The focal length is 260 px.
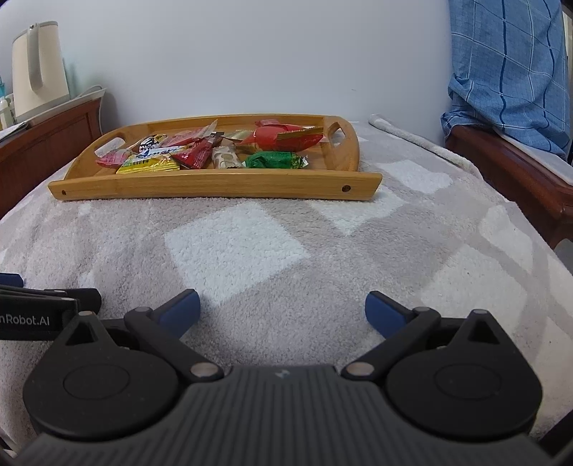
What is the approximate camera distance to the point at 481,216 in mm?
230

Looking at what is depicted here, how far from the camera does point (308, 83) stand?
58.8cm

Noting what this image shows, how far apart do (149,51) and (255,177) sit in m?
0.632

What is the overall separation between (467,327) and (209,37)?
72.5 cm

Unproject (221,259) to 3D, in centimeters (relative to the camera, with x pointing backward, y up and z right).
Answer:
(-18.4, -2.2, -4.3)

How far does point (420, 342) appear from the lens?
0.069m

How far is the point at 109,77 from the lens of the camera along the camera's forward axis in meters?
0.573

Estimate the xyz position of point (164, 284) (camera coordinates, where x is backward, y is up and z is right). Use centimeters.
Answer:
(-16.5, -3.8, -8.0)

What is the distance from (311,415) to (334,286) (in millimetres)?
127

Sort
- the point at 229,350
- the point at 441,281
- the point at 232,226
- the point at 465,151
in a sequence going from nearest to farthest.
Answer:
the point at 229,350 < the point at 441,281 < the point at 232,226 < the point at 465,151

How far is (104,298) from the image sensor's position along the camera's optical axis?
153 millimetres

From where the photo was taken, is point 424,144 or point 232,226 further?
point 424,144

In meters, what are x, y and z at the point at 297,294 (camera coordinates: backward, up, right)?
(-0.162, -0.041, 0.009)

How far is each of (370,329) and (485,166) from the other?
47.6 centimetres

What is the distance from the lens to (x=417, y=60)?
51.3cm

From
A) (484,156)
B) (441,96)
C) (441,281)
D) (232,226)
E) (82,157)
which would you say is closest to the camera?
(441,281)

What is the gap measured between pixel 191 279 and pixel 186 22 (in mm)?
669

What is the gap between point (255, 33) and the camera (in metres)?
0.519

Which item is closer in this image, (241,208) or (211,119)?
(241,208)

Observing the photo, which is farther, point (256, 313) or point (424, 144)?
point (424, 144)

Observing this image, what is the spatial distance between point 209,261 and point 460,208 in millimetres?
253

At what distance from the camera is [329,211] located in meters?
0.225

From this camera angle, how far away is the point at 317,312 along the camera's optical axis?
15.2cm
